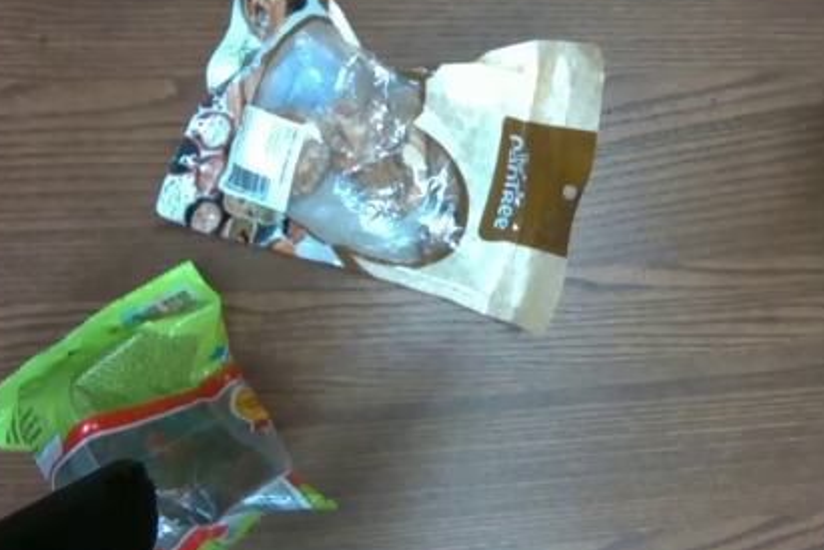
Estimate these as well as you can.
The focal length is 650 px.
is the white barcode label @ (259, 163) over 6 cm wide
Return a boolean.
False
